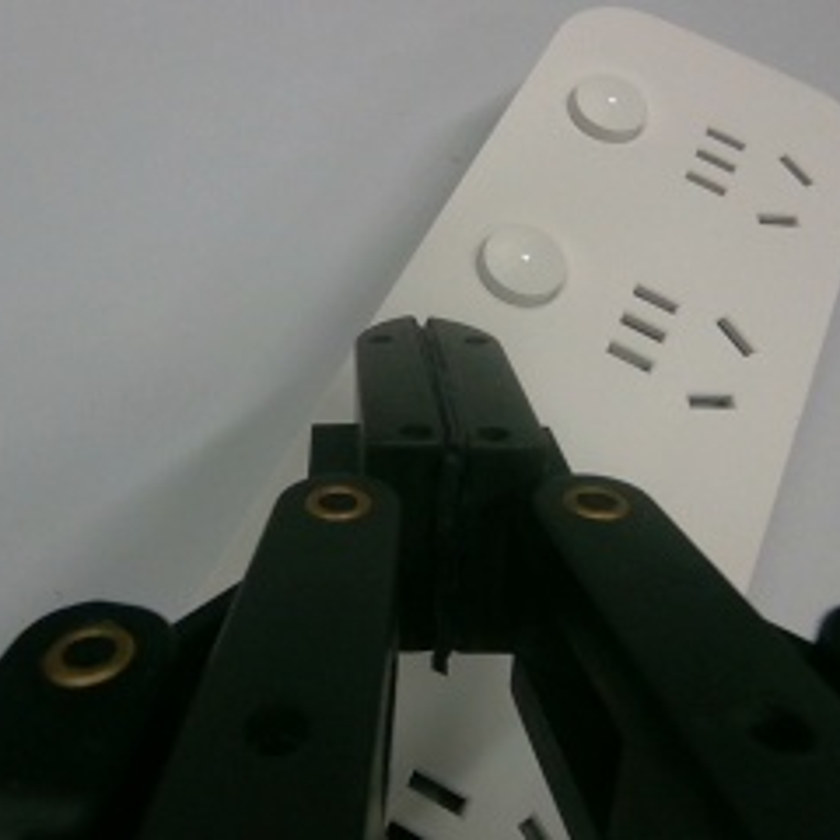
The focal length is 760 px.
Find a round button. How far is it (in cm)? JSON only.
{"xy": [526, 267], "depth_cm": 12.3}
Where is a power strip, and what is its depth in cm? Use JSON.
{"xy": [680, 264], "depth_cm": 12.8}
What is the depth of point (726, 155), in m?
0.140
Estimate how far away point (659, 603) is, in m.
0.062
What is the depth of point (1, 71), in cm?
17.2
